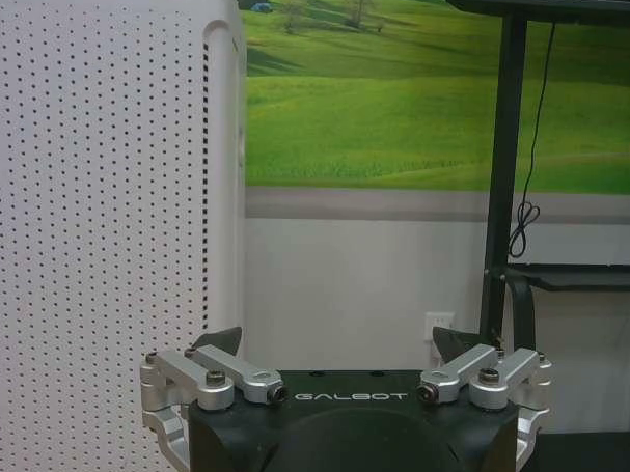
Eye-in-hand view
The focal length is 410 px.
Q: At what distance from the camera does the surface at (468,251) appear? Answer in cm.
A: The surface at (468,251) appears at a camera distance of 114 cm.
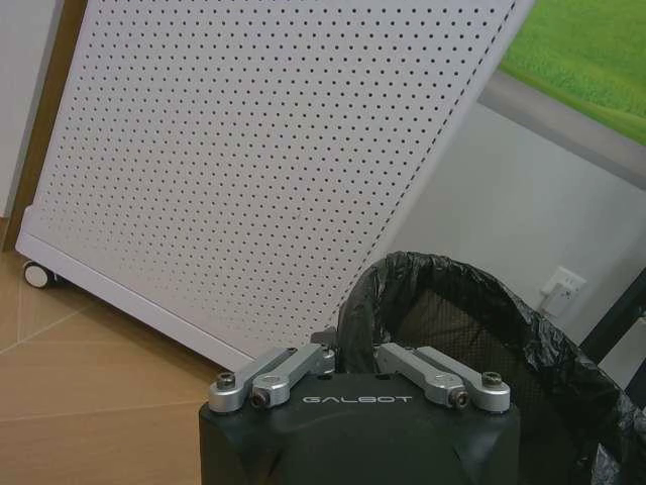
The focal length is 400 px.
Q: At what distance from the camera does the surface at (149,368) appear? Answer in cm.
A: The surface at (149,368) appears at a camera distance of 67 cm.
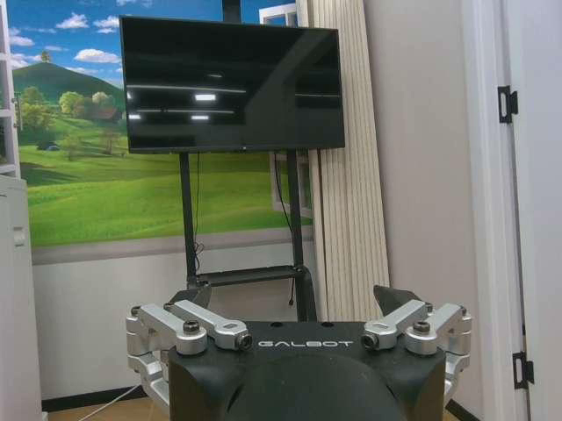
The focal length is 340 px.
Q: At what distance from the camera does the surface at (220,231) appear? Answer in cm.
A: The surface at (220,231) appears at a camera distance of 174 cm.
